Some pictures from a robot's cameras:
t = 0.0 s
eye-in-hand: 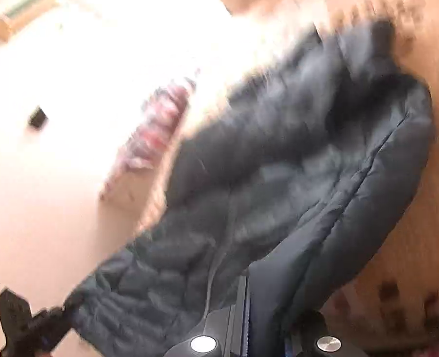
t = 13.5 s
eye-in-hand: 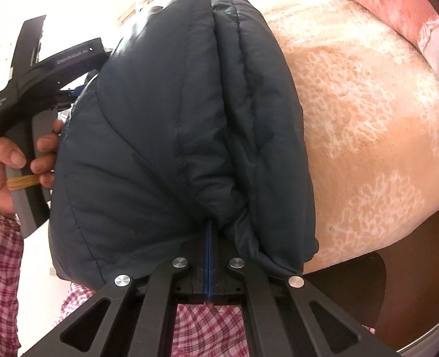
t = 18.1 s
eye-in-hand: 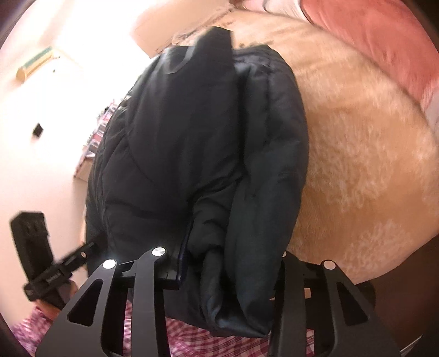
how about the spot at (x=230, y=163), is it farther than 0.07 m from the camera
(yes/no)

Yes

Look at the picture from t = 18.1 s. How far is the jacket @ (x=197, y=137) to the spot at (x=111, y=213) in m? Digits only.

0.09

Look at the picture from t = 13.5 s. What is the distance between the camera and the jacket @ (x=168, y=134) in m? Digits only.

0.09

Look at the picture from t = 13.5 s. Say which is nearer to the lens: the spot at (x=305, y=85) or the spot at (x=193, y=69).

spot at (x=193, y=69)

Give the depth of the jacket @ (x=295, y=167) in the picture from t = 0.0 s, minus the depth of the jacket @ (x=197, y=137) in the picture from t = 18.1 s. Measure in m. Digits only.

0.24

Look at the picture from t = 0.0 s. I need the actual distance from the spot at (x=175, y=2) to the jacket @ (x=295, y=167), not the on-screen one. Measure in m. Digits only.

3.66

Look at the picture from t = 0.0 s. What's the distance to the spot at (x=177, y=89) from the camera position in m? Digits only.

2.23

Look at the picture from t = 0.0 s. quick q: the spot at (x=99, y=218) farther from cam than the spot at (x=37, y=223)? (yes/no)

Yes

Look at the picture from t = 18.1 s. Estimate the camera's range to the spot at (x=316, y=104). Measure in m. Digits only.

0.17

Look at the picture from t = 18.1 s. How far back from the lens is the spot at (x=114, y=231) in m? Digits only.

0.11

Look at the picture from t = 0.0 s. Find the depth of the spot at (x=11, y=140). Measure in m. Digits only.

1.79

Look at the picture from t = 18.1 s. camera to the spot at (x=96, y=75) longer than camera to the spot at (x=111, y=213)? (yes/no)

Yes

